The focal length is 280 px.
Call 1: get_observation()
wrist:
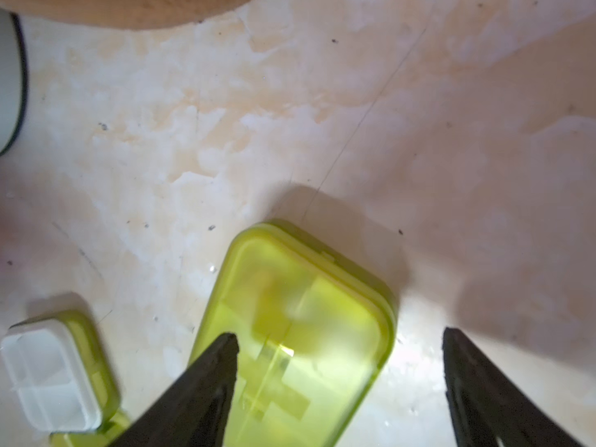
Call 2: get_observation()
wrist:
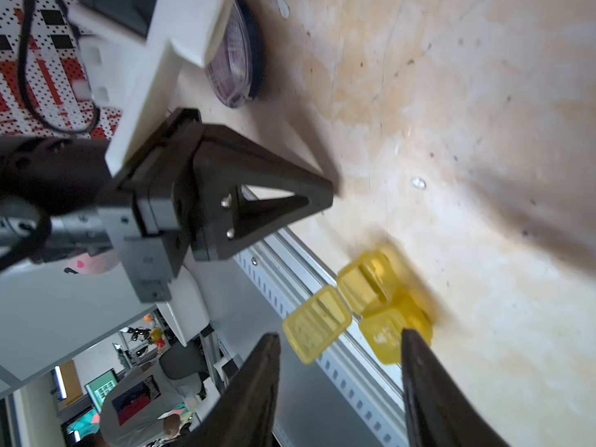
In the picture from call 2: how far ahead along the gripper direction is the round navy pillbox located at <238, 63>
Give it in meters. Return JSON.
{"estimate_m": 0.140}

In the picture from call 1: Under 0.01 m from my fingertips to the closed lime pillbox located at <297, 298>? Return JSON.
{"estimate": false}

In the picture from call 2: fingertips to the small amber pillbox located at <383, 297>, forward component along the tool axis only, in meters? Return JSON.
{"estimate_m": 0.059}

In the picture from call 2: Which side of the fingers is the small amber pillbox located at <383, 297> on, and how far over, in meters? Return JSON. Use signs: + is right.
{"right_m": 0.027}

